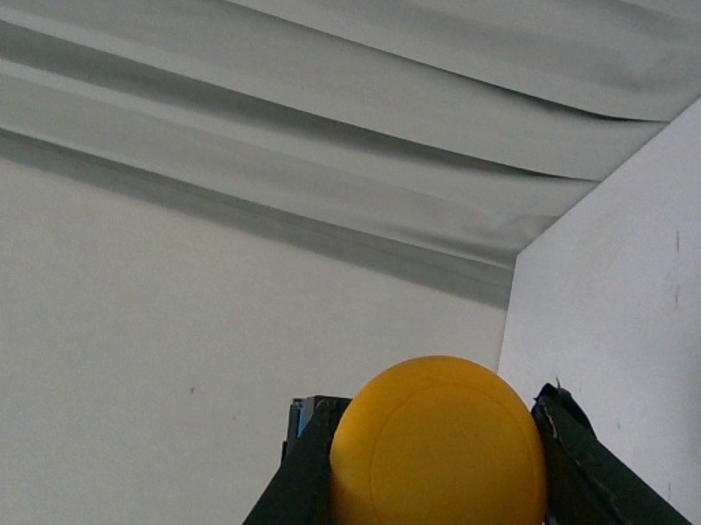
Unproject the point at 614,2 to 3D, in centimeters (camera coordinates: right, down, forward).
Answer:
(19.8, -19.6, 40.9)

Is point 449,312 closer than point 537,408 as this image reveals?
No

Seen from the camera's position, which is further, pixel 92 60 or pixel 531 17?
pixel 92 60

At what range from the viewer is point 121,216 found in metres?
0.82

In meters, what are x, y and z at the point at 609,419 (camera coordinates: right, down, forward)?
(0.241, 0.146, 0.490)

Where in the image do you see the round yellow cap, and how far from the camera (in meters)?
(437, 502), 0.079 meters

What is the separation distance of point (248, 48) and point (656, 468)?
1.653ft

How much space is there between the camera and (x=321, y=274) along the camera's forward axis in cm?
83.3

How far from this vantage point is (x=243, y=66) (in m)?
0.54

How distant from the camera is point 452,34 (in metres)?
0.46

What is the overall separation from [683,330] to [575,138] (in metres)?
0.23

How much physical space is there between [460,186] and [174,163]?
1.310 ft

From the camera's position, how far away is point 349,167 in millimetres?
682

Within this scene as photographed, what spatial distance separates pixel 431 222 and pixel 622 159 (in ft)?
0.94

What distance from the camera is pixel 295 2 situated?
0.46 m

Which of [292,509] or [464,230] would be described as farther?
[464,230]

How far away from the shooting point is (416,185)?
691mm

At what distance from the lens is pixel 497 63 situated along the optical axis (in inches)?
18.90
